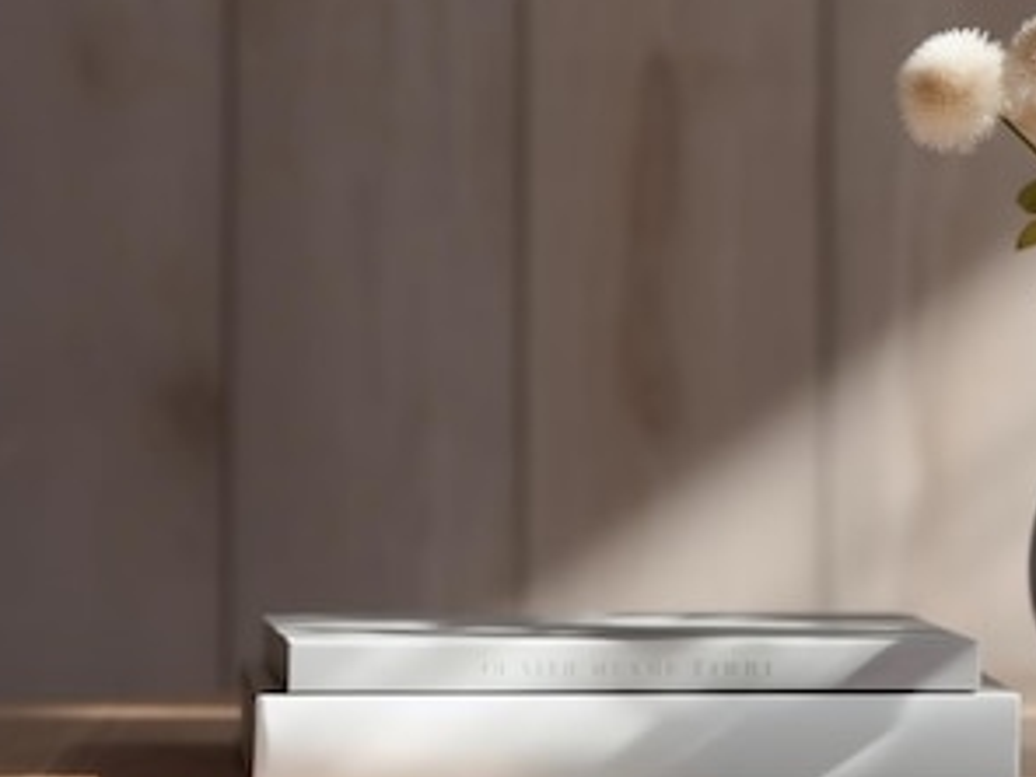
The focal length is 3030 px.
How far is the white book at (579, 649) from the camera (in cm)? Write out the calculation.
Edges: (260, 654), (978, 654)
Physical size ≈ 26.7 cm
Size in pixels = 978 − 260 = 718 px
Distance from the camera = focal length × physical size / size in pixels = 3030 × 26.7 / 718 = 112.7 cm
